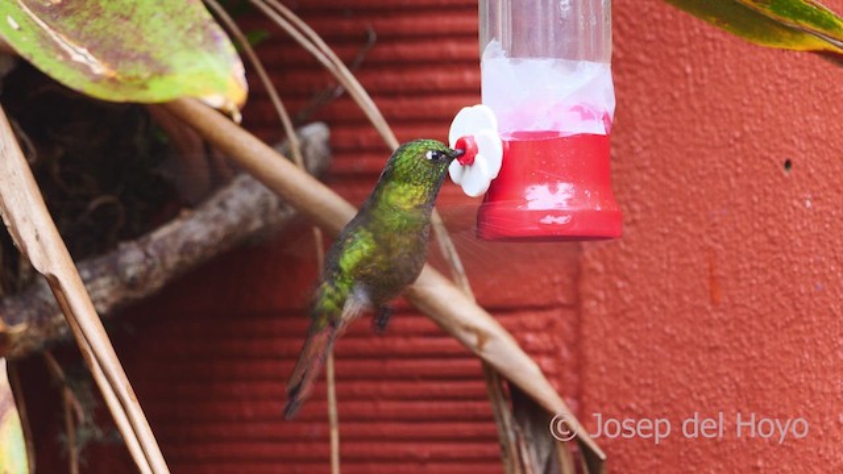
Please estimate the real-world length of the white feeder collar near (476, 149), taking its longest visible dimension. Roughly is fine.
3 centimeters
Quick check: the red feeder base near (551, 190) wider than 2 centimeters?
yes
How wide does the hand have to open to take the green hummingbird near (374, 256)? Roughly is fine.
3 centimeters
Where along the depth axis is the red feeder base near (551, 190), counting from the camera? Roughly is fine.
52 centimeters
Determine the length of the green hummingbird near (374, 256). Roughly is fine.
10 centimeters
What's the depth to the white feeder collar near (476, 149)? Roughly is fine.
53 centimeters
